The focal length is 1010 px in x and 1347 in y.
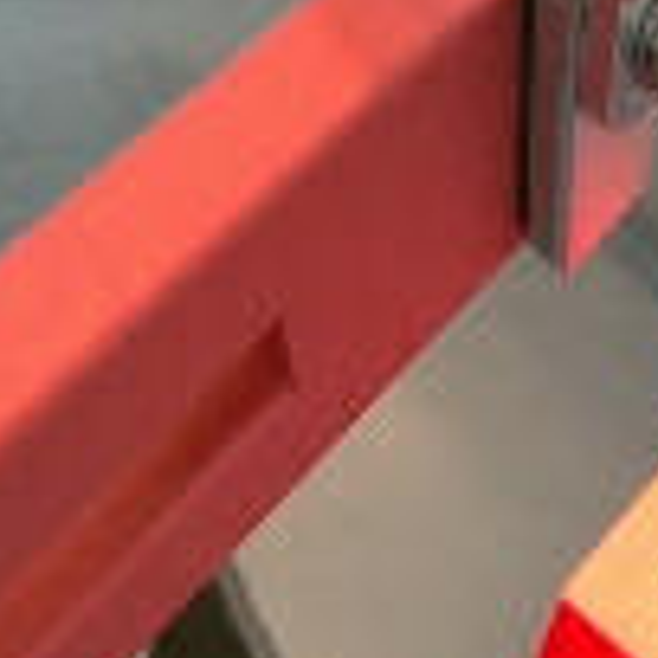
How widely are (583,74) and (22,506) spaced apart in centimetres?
7.4

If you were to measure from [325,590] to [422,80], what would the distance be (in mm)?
237

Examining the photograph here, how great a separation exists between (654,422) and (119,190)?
404 mm

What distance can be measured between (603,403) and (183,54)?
0.227 meters

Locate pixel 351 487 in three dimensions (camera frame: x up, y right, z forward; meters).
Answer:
(-0.044, 0.009, 0.377)

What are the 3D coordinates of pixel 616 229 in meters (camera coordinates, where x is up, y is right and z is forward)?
(0.047, 0.178, 0.609)

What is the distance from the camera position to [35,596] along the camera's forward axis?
0.119 m

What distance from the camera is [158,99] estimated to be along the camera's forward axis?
1.479 ft

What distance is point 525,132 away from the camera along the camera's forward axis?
0.443ft

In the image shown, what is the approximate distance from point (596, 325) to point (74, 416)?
448 millimetres

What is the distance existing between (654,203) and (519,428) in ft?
0.739

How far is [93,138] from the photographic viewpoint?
0.428 metres

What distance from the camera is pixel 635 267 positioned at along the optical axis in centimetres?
58.1

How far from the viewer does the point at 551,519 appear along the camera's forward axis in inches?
15.63

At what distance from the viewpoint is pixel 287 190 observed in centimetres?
11.1

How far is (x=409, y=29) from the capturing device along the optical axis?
117 millimetres

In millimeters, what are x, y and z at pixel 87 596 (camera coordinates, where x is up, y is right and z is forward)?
(-23, -27, 118)

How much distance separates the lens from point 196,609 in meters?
0.243
